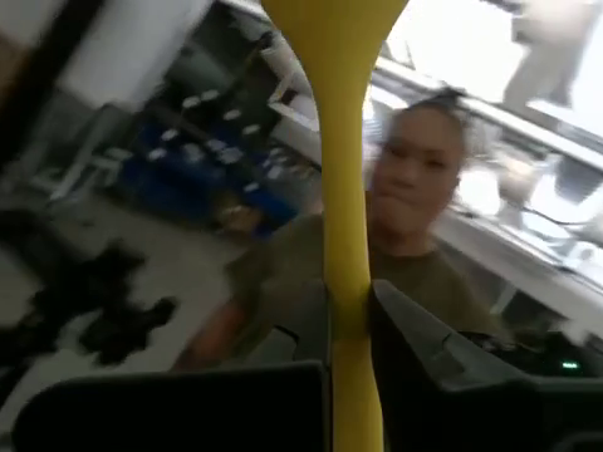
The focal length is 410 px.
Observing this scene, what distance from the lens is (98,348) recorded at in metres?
0.76

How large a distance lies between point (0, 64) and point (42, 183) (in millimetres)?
2296

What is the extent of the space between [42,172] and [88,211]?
1239mm

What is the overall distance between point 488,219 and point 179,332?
3.08 m

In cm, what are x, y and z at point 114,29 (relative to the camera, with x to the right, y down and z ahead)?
(-176.4, -186.4, 395.0)

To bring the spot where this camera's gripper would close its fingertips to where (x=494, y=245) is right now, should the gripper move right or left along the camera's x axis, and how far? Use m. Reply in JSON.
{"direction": "right", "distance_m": 1.966}

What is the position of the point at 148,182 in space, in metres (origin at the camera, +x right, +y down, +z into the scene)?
(-1.845, -0.525, 5.046)

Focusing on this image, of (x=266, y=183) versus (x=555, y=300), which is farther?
(x=266, y=183)

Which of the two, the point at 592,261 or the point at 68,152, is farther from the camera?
the point at 592,261

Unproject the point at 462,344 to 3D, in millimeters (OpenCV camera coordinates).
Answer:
(28, 20, 68)

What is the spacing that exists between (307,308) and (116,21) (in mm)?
4665

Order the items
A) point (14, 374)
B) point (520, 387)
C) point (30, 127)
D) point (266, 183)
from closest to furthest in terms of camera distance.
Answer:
point (520, 387) → point (30, 127) → point (14, 374) → point (266, 183)

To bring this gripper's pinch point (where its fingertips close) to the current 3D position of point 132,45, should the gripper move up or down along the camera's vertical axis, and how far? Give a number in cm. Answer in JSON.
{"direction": "up", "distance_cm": 178.2}

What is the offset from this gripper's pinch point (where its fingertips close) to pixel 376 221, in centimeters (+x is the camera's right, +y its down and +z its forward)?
(9.8, -2.7, 50.6)

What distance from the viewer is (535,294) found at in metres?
3.89

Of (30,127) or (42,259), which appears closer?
(30,127)

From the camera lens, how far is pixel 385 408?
3.33 inches

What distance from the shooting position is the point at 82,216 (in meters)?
3.96

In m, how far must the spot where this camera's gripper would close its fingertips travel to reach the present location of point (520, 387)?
0.07

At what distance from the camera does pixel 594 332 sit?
3.68 m

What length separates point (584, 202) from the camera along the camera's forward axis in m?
3.45

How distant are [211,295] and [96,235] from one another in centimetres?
119.9

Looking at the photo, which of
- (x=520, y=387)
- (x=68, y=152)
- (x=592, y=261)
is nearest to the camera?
(x=520, y=387)

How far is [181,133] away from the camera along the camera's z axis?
508.7 cm

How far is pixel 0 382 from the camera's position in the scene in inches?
30.51

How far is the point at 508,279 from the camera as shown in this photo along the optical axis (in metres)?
4.00

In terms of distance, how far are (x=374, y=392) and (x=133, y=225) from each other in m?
4.86
